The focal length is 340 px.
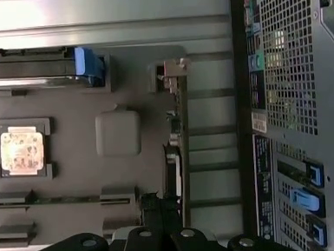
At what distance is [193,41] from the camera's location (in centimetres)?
36.4

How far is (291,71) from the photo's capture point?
267mm

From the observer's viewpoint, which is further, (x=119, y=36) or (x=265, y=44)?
(x=119, y=36)

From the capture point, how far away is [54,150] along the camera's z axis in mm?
355

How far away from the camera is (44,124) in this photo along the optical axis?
13.39 inches

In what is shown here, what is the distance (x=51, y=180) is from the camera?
0.357 metres

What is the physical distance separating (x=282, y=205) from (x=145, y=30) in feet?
0.745

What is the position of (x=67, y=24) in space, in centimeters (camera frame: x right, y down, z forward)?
(-10.6, -10.7, 35.0)

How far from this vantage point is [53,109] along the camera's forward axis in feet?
1.152

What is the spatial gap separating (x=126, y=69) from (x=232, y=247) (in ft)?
0.905

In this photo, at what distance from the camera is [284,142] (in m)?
0.290

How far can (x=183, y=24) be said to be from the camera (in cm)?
36.1

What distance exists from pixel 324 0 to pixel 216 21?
15.5cm

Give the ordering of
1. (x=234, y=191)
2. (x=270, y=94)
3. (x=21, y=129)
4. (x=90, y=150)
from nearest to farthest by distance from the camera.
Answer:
(x=270, y=94) < (x=21, y=129) < (x=90, y=150) < (x=234, y=191)

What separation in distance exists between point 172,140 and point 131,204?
0.294ft

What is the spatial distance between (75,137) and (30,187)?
0.072 meters

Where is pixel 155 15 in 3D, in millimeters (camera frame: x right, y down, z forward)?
(-12, -116, 357)

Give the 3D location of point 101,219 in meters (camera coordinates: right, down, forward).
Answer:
(-0.070, 0.100, 0.367)

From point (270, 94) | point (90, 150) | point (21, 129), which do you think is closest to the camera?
point (270, 94)

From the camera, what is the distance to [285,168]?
13.36 inches

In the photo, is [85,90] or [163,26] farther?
[163,26]

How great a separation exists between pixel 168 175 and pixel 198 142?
0.092 meters

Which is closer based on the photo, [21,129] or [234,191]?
[21,129]
